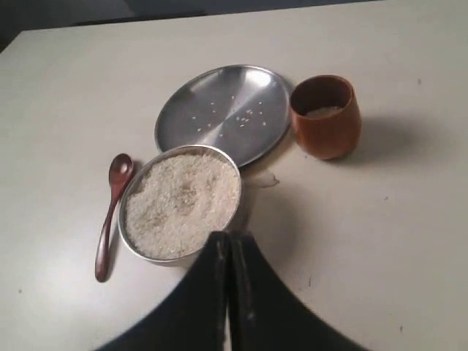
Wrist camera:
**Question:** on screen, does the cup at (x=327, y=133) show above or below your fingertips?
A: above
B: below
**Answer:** A: above

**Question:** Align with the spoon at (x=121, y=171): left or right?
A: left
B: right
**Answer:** A: left

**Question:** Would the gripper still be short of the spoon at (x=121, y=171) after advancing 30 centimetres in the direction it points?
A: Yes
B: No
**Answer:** A: Yes

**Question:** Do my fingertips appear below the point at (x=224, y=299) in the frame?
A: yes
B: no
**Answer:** B: no

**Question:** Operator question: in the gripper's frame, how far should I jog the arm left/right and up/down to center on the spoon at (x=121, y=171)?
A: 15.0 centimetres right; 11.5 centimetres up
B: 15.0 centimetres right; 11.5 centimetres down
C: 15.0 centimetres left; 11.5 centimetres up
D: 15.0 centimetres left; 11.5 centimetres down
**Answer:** D: 15.0 centimetres left; 11.5 centimetres down

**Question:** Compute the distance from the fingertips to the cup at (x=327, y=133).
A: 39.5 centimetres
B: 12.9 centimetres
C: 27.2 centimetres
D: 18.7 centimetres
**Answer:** C: 27.2 centimetres

